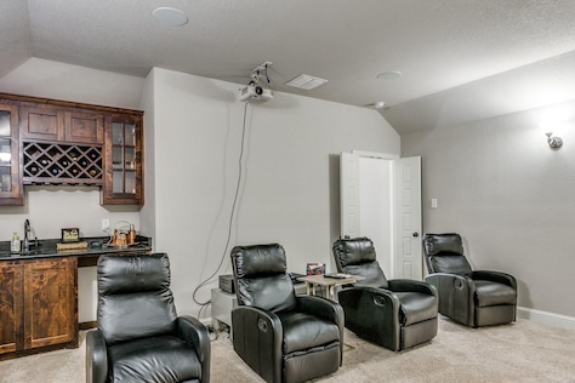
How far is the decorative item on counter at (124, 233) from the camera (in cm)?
427.3
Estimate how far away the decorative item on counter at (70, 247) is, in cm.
385.4
